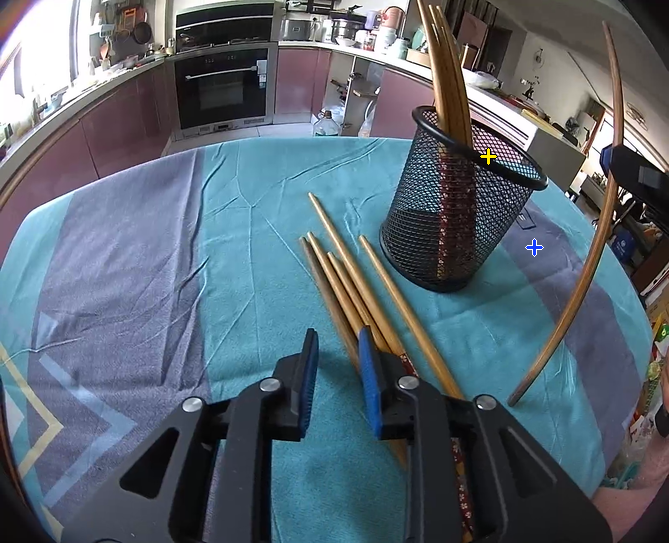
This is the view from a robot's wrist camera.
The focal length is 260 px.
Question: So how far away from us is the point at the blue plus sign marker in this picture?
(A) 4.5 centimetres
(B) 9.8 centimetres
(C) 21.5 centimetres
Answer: C

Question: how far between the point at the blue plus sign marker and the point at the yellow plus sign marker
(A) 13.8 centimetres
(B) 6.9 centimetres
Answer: A

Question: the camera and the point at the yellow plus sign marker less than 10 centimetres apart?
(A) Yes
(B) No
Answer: B

